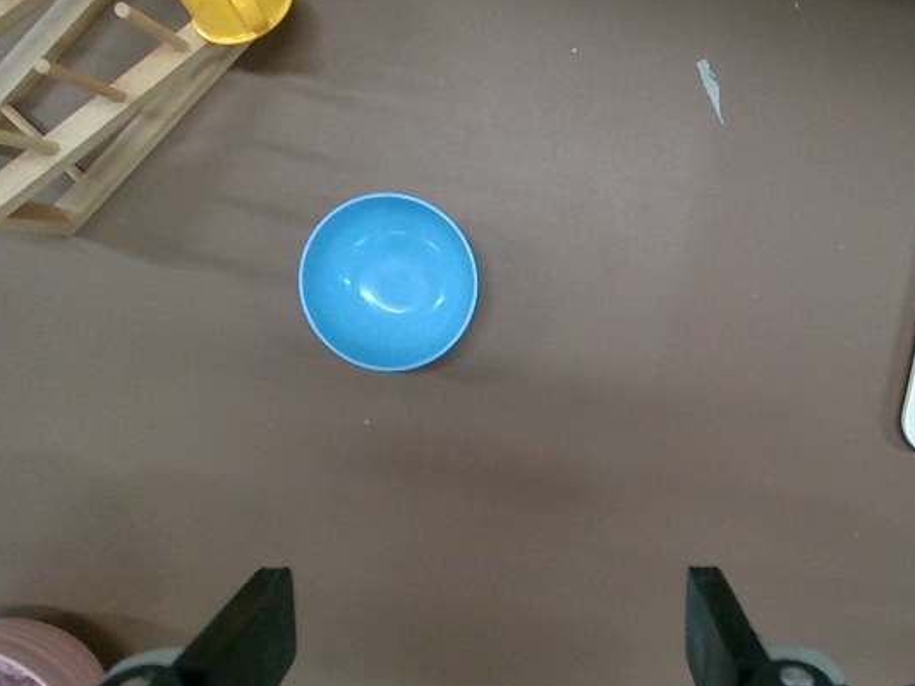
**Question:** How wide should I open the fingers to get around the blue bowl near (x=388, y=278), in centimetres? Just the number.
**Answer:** 13.5

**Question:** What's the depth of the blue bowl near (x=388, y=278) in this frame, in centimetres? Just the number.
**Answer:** 54.0

